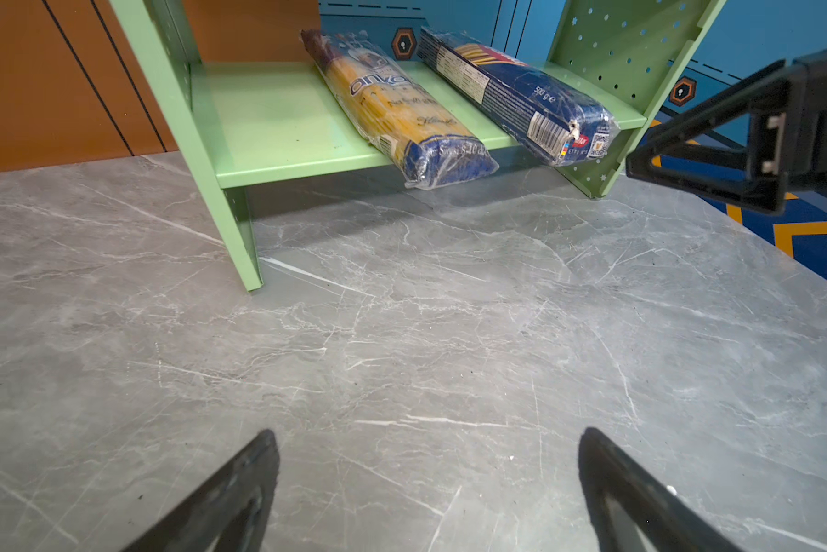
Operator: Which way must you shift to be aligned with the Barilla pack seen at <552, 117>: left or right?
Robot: It's right for the Barilla pack seen at <552, 117>.
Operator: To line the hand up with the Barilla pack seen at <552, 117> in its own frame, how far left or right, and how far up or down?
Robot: It's 10.8 cm right and 7.8 cm up in the gripper's frame.
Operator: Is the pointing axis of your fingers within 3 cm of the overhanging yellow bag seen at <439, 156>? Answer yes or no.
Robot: No.
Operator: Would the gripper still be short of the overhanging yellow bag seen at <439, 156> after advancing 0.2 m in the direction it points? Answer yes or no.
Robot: No.
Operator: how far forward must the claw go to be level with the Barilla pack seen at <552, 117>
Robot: About 22.7 cm, forward only.
